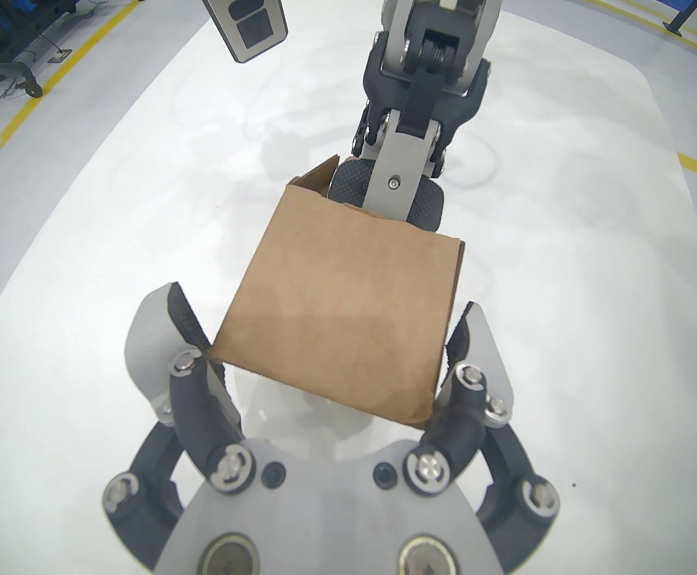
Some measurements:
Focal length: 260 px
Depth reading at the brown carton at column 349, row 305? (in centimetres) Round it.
Roughly 10 cm.
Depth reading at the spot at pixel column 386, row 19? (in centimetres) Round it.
Roughly 9 cm.
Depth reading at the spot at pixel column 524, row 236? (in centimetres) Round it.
Roughly 21 cm.
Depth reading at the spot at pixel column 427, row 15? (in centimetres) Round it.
Roughly 8 cm.
